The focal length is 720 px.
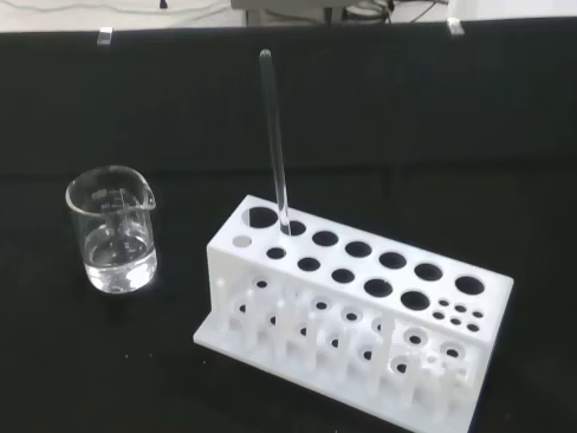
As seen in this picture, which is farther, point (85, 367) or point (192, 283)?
point (192, 283)

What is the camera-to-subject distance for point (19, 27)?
2.551 meters

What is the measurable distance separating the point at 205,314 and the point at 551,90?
0.551 m

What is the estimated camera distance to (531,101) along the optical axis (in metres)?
0.900

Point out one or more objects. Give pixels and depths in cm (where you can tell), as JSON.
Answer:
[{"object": "thin glass rod", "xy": [274, 141]}, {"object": "white test tube rack", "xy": [355, 312], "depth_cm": 55.0}, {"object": "small clear glass beaker", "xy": [110, 228]}]

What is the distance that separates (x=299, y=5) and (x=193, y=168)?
6.003 ft

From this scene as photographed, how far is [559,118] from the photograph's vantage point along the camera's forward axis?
87.1 cm

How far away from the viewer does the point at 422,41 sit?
101.2 centimetres

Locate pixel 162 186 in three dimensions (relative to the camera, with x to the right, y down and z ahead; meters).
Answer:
(-0.134, -0.032, 0.766)

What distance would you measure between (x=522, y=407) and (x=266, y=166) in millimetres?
365

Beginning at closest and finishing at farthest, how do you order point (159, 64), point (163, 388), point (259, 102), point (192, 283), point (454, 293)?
1. point (454, 293)
2. point (163, 388)
3. point (192, 283)
4. point (259, 102)
5. point (159, 64)

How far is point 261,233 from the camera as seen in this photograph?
1.922 feet

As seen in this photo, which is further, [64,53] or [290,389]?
[64,53]

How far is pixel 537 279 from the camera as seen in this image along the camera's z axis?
0.672 metres

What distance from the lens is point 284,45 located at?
100.2cm

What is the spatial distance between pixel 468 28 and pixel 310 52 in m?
0.239

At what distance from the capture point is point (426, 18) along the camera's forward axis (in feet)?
8.538

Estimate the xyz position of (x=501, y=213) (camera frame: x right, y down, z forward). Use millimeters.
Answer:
(216, -3, 741)
